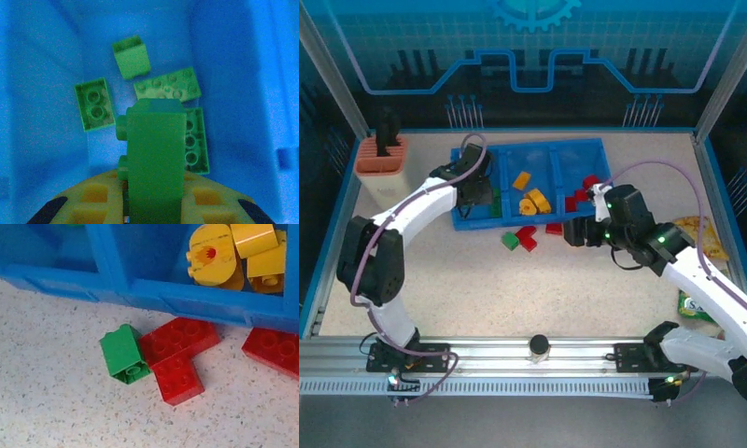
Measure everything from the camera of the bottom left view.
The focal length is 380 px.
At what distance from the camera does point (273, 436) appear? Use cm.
around 27.8 centimetres
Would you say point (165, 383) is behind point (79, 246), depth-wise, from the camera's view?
no
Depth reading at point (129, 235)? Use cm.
around 30.8 centimetres
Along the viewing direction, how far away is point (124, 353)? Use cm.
around 32.9 centimetres
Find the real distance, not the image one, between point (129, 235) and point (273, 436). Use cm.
around 19.4 centimetres
